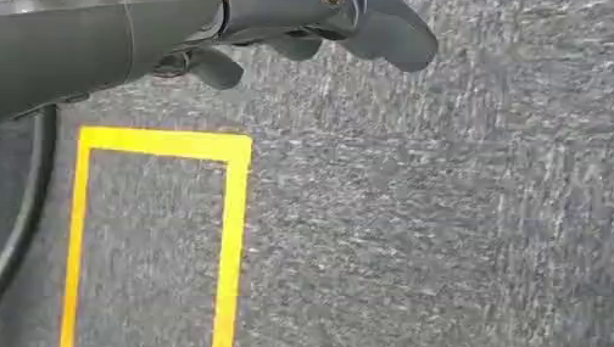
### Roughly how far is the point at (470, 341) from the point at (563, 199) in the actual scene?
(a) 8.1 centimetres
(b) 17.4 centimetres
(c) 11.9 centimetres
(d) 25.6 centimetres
c

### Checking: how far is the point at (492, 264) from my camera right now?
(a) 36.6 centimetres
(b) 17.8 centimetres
a

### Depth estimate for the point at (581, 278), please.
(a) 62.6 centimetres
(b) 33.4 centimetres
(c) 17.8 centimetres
b

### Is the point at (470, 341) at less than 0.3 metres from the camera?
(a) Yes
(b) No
b

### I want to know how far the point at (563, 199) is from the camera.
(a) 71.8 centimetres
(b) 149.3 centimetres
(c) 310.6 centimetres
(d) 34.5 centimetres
d

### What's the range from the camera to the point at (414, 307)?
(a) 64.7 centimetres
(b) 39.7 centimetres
b

